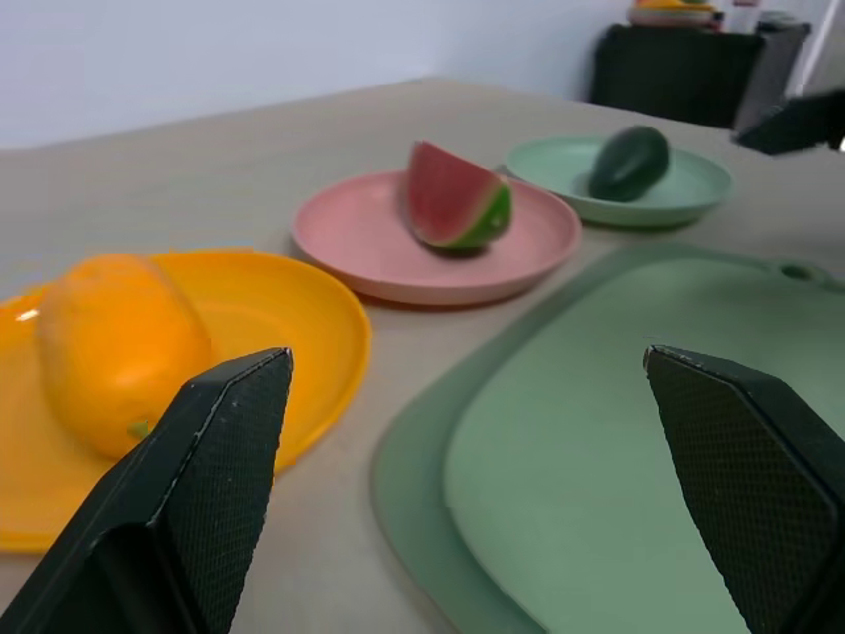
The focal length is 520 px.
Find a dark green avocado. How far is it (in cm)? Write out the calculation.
Location: (631, 161)
Edge pixels: (594, 164), (668, 164)
Size in pixels = 668 - 594 = 74 px
Real size ~ 5.6 cm
Distance = focal length * real size / size in pixels = 520 * 5.6 / 74 = 39.4 cm
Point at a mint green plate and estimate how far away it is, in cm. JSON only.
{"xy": [415, 518], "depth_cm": 17.9}
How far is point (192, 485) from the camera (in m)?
0.063
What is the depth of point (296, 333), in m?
0.262
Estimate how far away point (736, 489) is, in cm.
7.4
